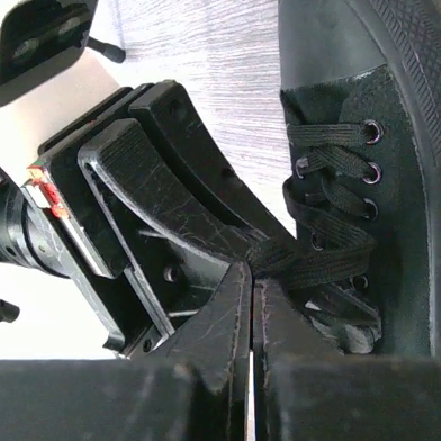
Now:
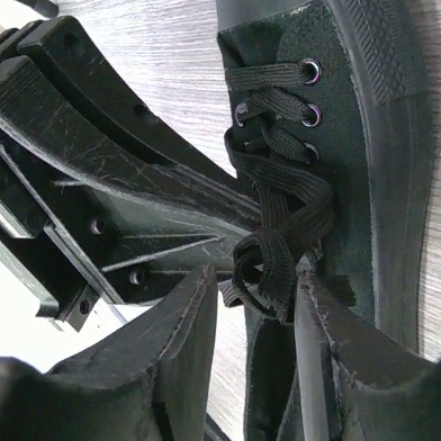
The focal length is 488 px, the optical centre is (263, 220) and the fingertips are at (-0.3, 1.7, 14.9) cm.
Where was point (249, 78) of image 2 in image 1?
[310, 135]
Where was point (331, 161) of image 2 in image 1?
[391, 217]
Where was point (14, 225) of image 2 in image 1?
[99, 265]
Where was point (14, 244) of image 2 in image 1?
[95, 280]
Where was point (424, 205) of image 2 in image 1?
out of view
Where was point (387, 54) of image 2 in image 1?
out of view
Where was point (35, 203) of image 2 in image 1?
[121, 247]
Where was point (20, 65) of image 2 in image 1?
[129, 127]
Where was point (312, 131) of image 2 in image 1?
[372, 187]
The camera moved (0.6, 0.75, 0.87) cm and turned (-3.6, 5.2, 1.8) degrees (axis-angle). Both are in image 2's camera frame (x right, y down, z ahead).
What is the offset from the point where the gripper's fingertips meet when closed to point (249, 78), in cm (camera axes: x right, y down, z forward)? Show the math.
Same point in image 1: (310, 135)
Lens distortion: small
Without the rotation = (310, 135) rotated by (3.6, -5.2, -1.8) degrees = (263, 103)
Parallax in y = 103 - 78 = 25 px
Pixels from centre = 103 - 220 = -117 px
Depth = (focal length * move down - pixels from centre * move ahead) / parallax = (488 * 0.75 - (-117) * 0.87) / 25 = (366 - (-101.79)) / 25 = 467.79 / 25 = 18.7 cm
Right of the camera = (x - centre x) * depth / focal length = (249 - 263) * 18.7 / 488 = -0.5 cm
Down from the camera = (y - centre y) * depth / focal length = (78 - 220) * 18.7 / 488 = -5.4 cm
From the fingertips = (right, down, depth) - fingertips = (-0.5, -5.4, 18.7) - (-0.3, 1.7, 14.9) = (-0.2, -7.1, 3.8) cm
Between the fingers? no
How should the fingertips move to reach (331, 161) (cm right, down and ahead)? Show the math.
Same point in image 1: (391, 217)
Lens distortion: small
Without the rotation = (391, 217) rotated by (3.6, -5.2, -1.8) degrees = (344, 183)
Parallax in y = 183 - 161 = 22 px
Pixels from centre = 183 - 220 = -37 px
Depth = (focal length * move down - pixels from centre * move ahead) / parallax = (488 * 0.75 - (-37) * 0.87) / 22 = (366 - (-32.19)) / 22 = 398.19 / 22 = 18.1 cm
Right of the camera = (x - centre x) * depth / focal length = (331 - 263) * 18.1 / 488 = 2.5 cm
Down from the camera = (y - centre y) * depth / focal length = (161 - 220) * 18.1 / 488 = -2.2 cm
From the fingertips = (right, down, depth) - fingertips = (2.5, -2.2, 18.1) - (-0.3, 1.7, 14.9) = (2.8, -3.9, 3.2) cm
Between the fingers? no
